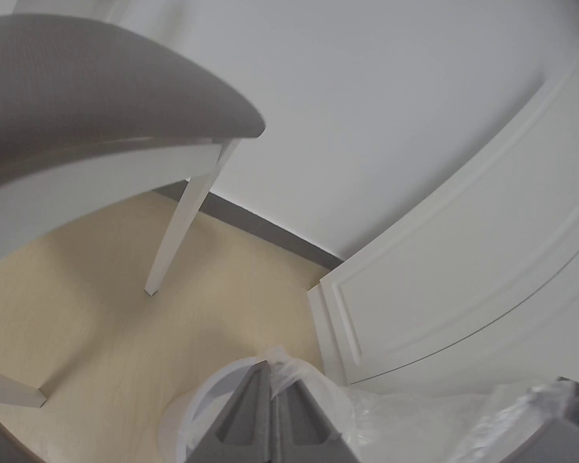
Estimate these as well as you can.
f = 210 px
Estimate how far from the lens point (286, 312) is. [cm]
67.8 centimeters
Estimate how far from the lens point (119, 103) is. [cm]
6.3 centimeters
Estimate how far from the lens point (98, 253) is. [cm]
36.4 centimeters
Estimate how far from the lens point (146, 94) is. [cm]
7.9 centimeters
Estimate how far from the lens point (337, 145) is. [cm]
65.1 centimeters
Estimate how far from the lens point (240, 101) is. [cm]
20.3 centimeters
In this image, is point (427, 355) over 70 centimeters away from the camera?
no
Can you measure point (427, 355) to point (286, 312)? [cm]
45.4 centimeters
